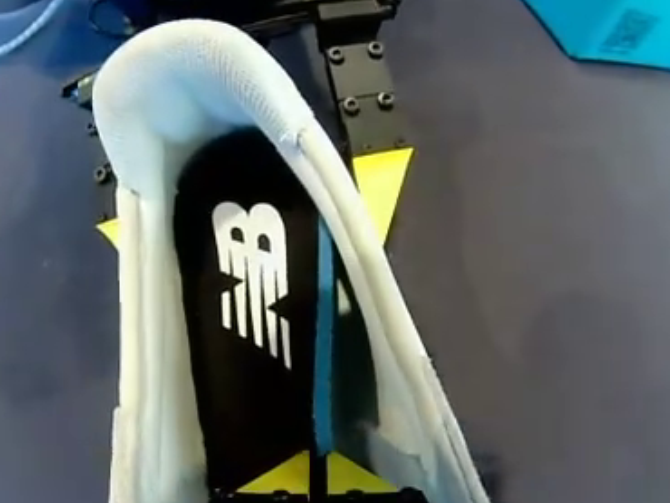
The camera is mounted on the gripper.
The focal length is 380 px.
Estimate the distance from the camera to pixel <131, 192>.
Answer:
The distance from the camera to pixel <131, 192> comes out to 8.8 centimetres.
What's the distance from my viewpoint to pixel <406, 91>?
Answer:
Pixel <406, 91> is at a depth of 19.9 centimetres.
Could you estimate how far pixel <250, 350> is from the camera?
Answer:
The scene depth at pixel <250, 350> is 11.2 centimetres.
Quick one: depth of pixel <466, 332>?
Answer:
Pixel <466, 332> appears at a camera distance of 16.2 centimetres.
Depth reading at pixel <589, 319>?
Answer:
Along the camera's viewing axis, pixel <589, 319> is 16.0 centimetres out.
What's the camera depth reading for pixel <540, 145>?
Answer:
Pixel <540, 145> lies at roughly 18.7 centimetres from the camera.
